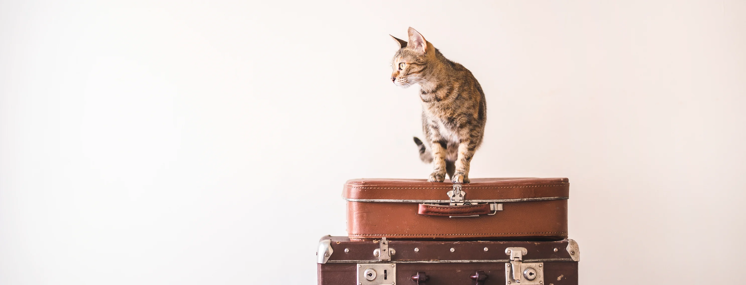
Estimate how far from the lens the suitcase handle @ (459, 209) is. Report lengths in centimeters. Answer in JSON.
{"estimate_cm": 104.6}
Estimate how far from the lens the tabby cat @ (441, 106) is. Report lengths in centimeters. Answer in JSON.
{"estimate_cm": 112.7}
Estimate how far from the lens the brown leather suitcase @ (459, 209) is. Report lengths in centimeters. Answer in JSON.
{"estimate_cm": 104.6}
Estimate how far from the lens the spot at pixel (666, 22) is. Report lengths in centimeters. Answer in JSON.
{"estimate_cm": 147.9}
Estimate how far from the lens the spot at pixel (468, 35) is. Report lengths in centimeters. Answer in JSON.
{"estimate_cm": 150.4}
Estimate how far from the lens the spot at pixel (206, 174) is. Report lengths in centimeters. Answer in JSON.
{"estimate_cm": 145.6}
